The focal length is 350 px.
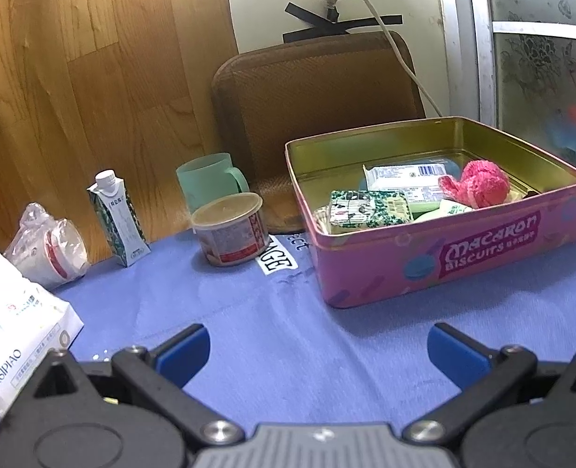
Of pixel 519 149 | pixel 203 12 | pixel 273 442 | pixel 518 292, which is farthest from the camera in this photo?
pixel 203 12

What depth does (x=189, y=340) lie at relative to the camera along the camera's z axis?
0.382ft

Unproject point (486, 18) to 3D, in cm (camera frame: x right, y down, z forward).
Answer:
(36.6, -41.9, 49.0)

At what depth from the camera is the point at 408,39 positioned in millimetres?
560

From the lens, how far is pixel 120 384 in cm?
8.3

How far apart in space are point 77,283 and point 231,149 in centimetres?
30.9

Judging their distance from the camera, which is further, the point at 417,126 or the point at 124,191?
the point at 417,126

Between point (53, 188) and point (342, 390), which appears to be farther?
point (53, 188)

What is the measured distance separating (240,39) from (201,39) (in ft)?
0.20

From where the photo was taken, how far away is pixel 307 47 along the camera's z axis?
501 mm

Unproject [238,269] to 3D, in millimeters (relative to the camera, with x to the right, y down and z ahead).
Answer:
(-53, 38, 371)

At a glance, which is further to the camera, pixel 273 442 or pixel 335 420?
pixel 335 420

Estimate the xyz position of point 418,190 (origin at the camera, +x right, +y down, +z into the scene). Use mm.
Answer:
(142, -48, 361)

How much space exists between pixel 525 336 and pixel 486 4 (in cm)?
61.2

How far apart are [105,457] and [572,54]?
26.05 inches

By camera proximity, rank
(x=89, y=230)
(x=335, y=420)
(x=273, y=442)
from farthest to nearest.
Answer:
(x=89, y=230) → (x=335, y=420) → (x=273, y=442)

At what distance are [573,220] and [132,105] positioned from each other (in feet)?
1.96

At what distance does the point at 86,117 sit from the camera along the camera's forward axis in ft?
1.50

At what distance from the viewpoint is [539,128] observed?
495 mm

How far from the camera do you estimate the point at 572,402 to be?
0.05 metres

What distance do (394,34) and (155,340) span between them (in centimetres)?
59.6

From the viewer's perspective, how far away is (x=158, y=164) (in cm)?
52.8

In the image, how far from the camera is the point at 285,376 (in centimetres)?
23.4
